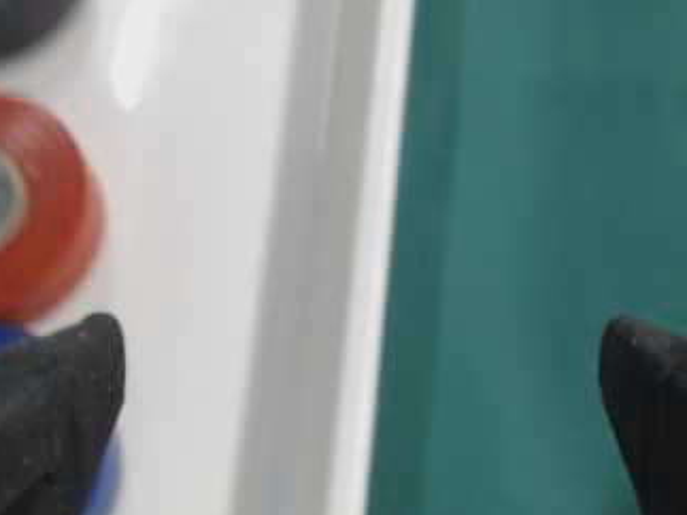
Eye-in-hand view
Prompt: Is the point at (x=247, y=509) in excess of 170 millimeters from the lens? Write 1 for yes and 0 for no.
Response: 1

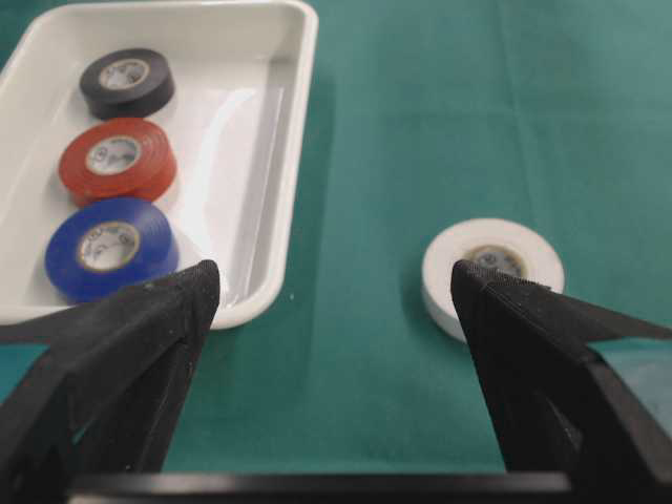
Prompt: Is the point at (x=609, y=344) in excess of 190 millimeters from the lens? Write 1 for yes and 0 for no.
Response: 0

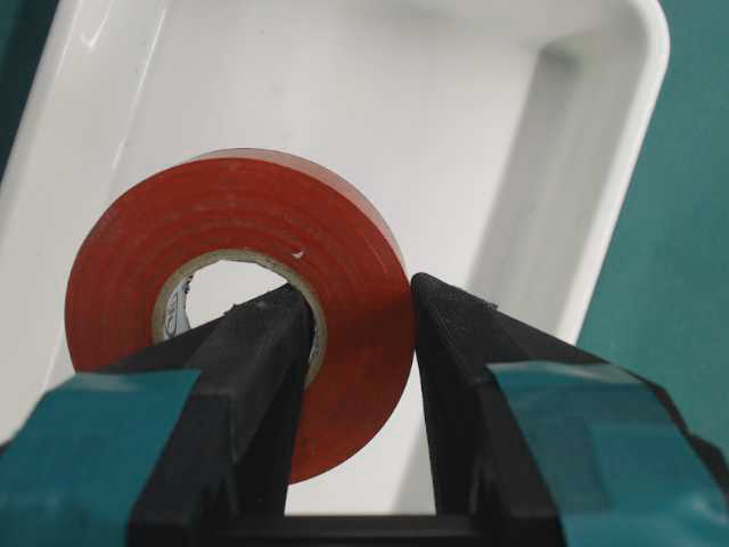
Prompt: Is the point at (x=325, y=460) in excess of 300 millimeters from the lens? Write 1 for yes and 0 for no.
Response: 0

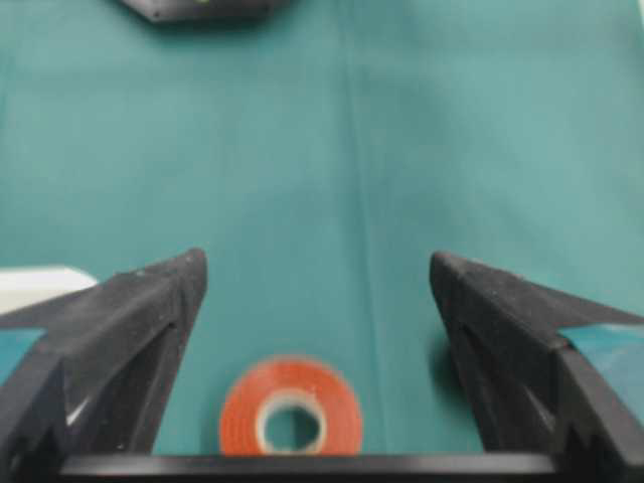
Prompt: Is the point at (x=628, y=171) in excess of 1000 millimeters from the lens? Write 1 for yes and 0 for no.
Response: 0

